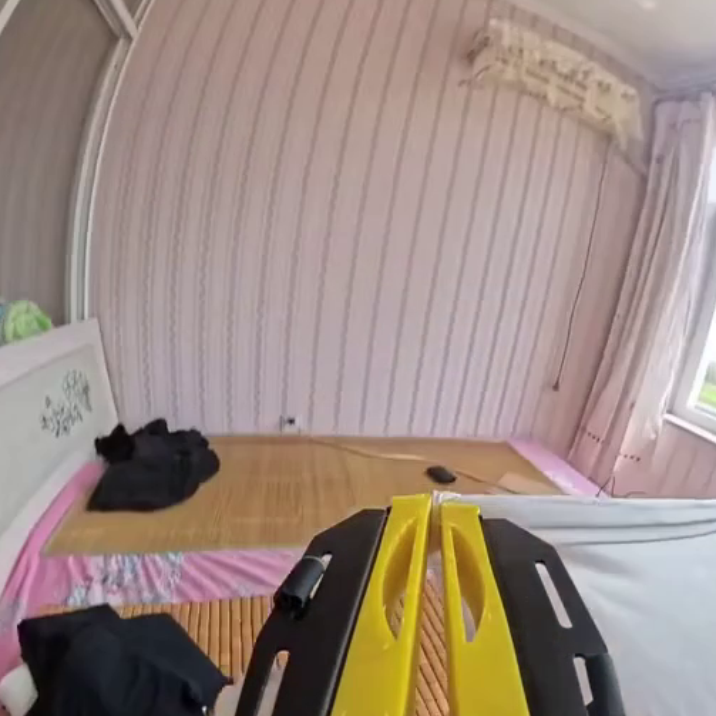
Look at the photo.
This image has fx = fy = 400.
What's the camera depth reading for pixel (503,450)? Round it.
about 6 ft

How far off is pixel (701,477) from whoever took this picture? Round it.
about 5 ft

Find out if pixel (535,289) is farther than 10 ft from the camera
no

